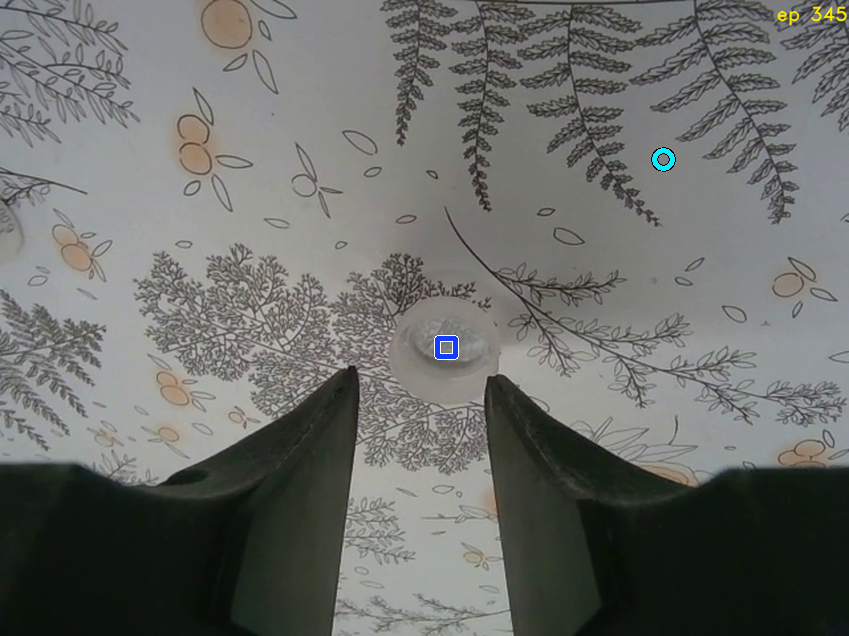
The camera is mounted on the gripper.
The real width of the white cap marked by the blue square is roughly 1.4 in.
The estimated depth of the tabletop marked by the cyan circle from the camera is 4.9 in.
